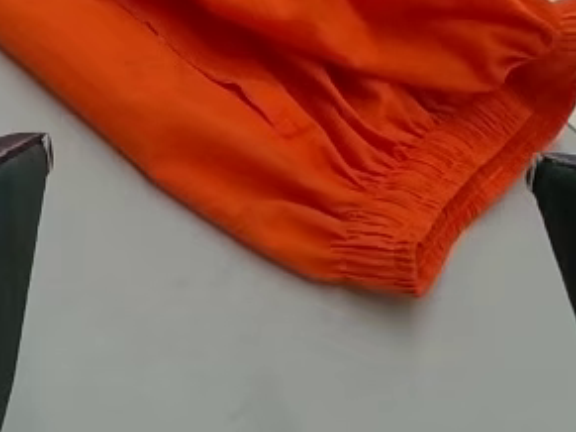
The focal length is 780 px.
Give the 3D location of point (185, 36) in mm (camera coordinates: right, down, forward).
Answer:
(-38, -67, 284)

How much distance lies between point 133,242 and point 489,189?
143mm

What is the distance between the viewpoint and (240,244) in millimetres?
268

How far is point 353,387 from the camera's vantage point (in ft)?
0.849

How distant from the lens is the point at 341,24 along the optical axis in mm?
287

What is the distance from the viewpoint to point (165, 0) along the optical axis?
0.288 meters

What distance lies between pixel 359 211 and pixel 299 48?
0.210 feet

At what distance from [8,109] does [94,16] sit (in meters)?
0.047

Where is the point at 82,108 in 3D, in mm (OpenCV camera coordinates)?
(-71, -37, 265)

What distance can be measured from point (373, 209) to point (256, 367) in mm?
68

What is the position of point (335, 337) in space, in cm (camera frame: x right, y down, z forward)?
(1.5, 3.9, 26.5)

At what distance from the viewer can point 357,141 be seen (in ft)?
0.933

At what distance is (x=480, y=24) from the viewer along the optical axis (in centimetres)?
28.9

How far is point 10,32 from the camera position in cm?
26.8

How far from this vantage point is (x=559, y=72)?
313 mm

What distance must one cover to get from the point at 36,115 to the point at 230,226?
77mm

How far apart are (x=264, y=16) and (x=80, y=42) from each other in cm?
6.7

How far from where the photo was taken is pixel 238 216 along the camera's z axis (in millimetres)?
264
